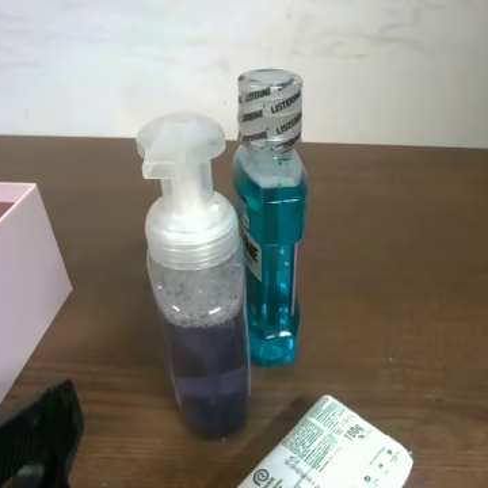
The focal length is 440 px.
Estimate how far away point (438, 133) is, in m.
0.597
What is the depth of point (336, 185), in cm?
50.1
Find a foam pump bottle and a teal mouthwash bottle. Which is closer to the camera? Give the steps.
Foam pump bottle: at (193, 236), depth ~ 18.3 cm
Teal mouthwash bottle: at (269, 164), depth ~ 21.4 cm
Compare the depths: 18.3 < 21.4
Closer to the camera: foam pump bottle
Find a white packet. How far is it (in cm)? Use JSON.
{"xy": [335, 453], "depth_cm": 20.7}
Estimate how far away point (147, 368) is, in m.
0.283
